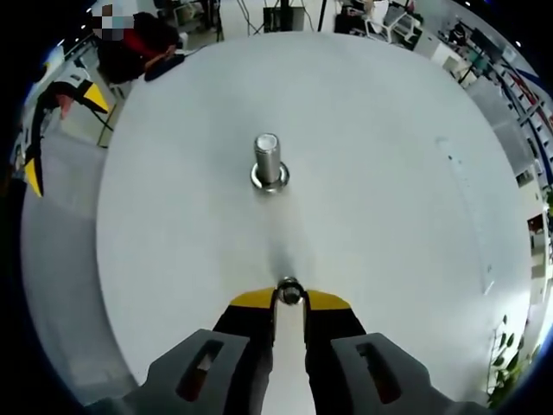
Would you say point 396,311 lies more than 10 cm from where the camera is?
Yep
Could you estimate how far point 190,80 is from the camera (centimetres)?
~24.7 cm
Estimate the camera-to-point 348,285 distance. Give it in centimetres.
~15.7 cm
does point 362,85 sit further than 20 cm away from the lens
Yep
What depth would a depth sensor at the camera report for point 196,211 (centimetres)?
~17.6 cm
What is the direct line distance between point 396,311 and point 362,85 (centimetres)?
~34.5 cm
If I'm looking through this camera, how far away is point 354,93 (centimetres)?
~23.5 cm
